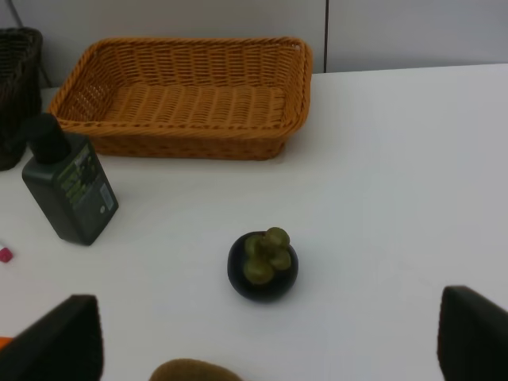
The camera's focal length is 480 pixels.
What's the spacing between the jaw tips and the mangosteen at pixel (263, 264)? Round it.
Answer:
29 centimetres.
